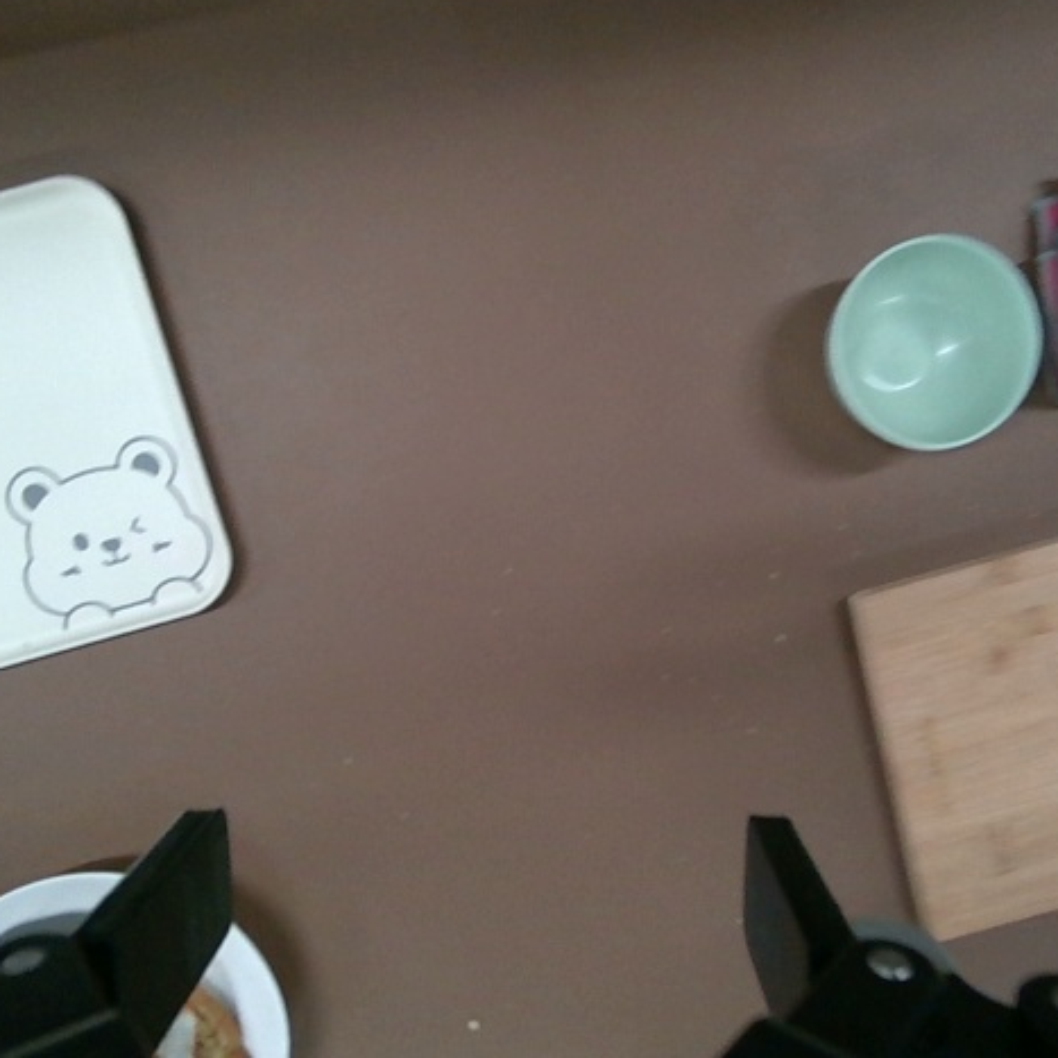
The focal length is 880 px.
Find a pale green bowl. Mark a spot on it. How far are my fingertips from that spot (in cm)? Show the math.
Where the fingertips would meet: at (495, 837), depth ~ 16.4 cm
Pale green bowl: at (934, 345), depth ~ 53.2 cm
Ahead = object depth - fingertip depth = 53.2 - 16.4 = 36.8 cm
Right of the fingertips ~ 24.3 cm
Down from the fingertips ~ -16.5 cm
Distance = sqrt(ahead**2 + right**2 + down**2) = sqrt(36.8**2 + 24.3**2 + (-16.5)**2) = 47.1 cm
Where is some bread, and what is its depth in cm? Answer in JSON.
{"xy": [202, 1025], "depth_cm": 52.8}
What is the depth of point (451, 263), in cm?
53.3
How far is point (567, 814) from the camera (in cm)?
56.5
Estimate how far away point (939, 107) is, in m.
0.538
